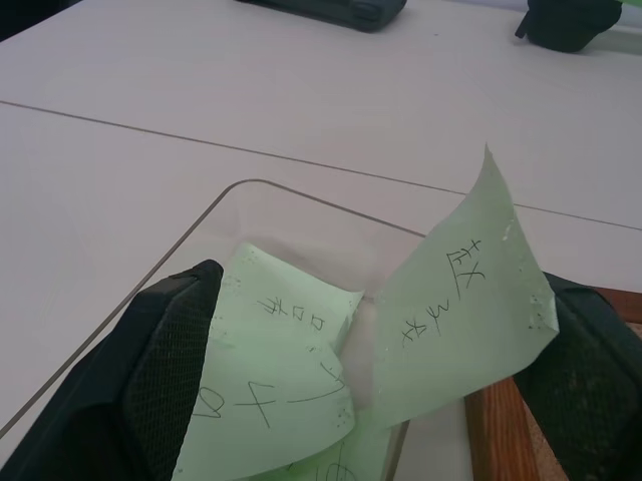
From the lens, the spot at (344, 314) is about 17.9 centimetres away.
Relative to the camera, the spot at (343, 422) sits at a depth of 14.6 centimetres.
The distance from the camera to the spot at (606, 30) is 40.2 centimetres.
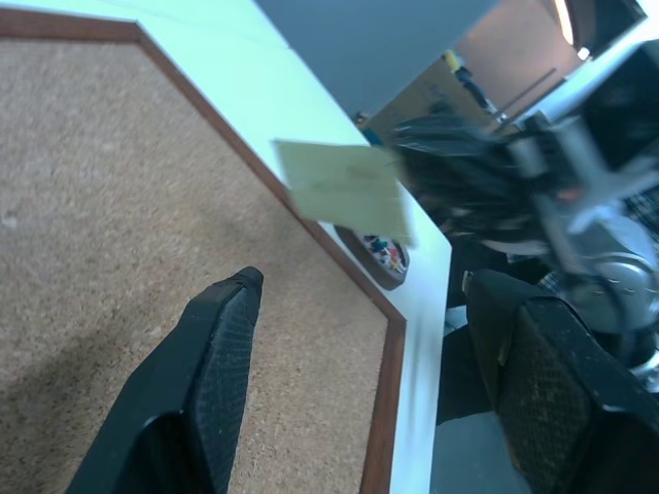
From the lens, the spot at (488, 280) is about 9.3 centimetres away.
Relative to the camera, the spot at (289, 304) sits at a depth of 22.7 centimetres.
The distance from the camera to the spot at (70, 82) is 19.2 centimetres.
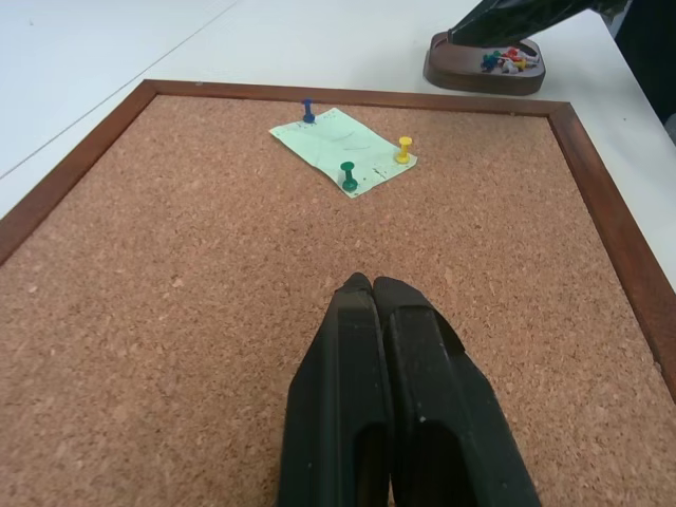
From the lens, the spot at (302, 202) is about 20.2 centimetres away.
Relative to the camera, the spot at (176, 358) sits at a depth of 14.4 centimetres.
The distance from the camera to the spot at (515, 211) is 19.8 centimetres.
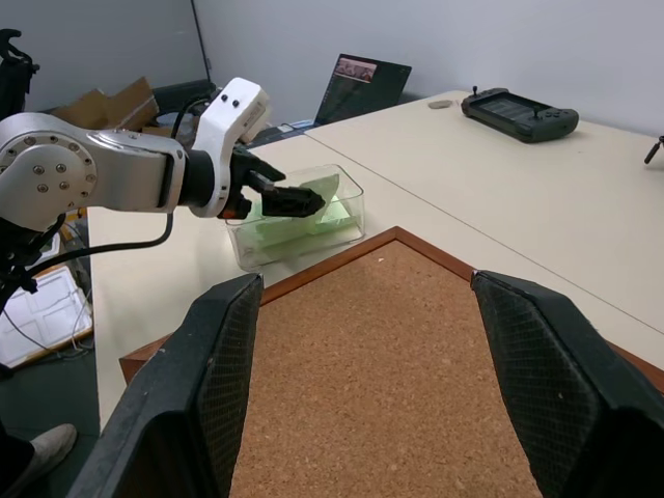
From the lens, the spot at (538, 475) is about 7.2 centimetres away.
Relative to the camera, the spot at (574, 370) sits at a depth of 6.1 centimetres.
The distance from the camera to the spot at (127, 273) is 44.9 centimetres.
